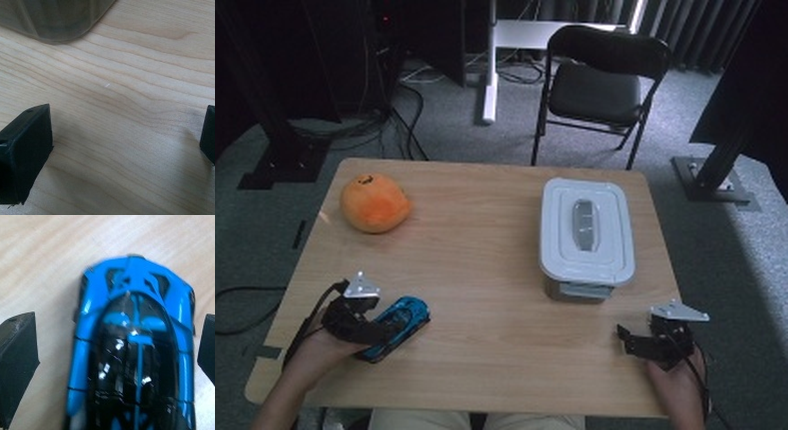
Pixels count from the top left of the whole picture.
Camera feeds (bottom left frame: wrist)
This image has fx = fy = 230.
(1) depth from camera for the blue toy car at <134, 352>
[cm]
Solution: 10.9 centimetres
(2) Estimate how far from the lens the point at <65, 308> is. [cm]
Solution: 14.8 centimetres
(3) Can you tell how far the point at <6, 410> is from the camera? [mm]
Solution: 69 millimetres
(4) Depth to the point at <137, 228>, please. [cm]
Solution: 17.7 centimetres
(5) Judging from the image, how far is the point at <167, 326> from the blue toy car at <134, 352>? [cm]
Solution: 2.6 centimetres
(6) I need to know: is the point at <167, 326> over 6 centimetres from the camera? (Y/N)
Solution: Y
